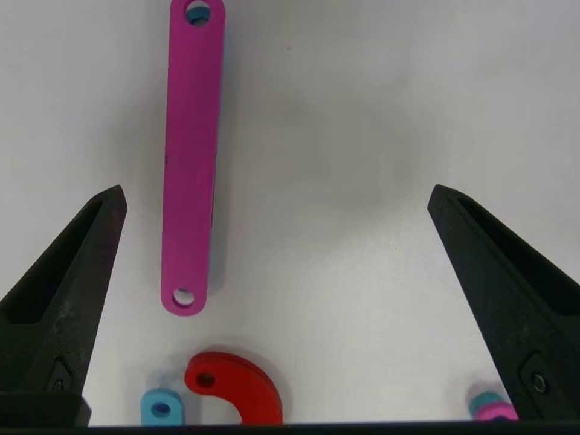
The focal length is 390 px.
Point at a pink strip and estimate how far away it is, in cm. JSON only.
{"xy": [194, 41], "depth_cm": 13.8}
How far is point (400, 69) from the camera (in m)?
0.152
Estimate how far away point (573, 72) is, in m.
0.149
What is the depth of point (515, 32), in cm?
14.7
